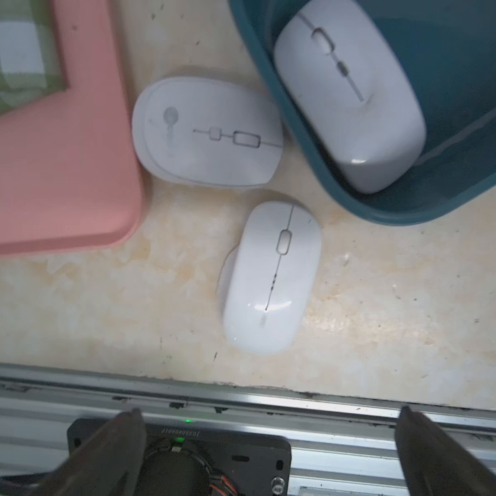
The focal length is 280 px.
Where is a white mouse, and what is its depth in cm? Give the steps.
Position in the image: (206, 126)
Endpoints: (131, 125), (283, 138)
Size in the image = sqrt((283 - 131)^2 + (138 - 125)^2) = 153 px
Physical size: about 9.4 cm
Depth = focal length * physical size / size in the image = 280 * 9.4 / 153 = 17.2 cm
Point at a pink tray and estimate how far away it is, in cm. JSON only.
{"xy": [32, 183], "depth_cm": 20.0}
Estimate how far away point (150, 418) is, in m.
0.248
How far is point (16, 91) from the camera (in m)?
0.172
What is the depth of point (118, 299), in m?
0.221
